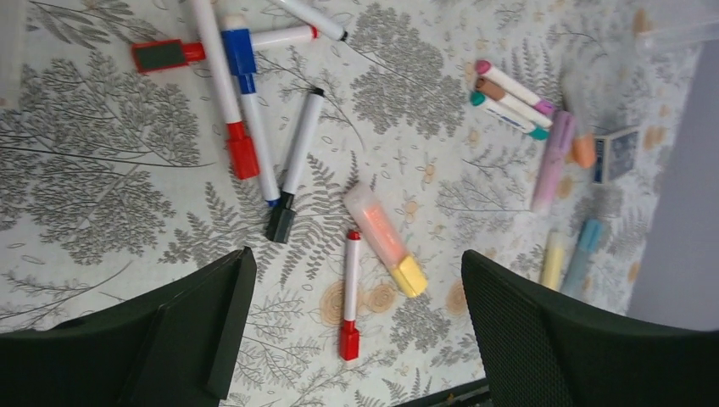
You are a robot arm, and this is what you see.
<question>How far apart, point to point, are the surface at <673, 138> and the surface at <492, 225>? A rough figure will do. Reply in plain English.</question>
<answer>roughly 19 inches</answer>
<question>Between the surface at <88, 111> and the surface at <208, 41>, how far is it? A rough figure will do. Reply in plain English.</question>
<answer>Around 3 inches.</answer>
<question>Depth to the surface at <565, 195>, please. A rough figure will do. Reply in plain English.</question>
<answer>Looks like 18 inches.</answer>
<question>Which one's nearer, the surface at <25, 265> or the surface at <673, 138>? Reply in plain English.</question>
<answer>Going with the surface at <25, 265>.</answer>
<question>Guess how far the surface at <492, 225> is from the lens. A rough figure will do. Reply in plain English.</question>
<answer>The surface at <492, 225> sits about 15 inches away.</answer>
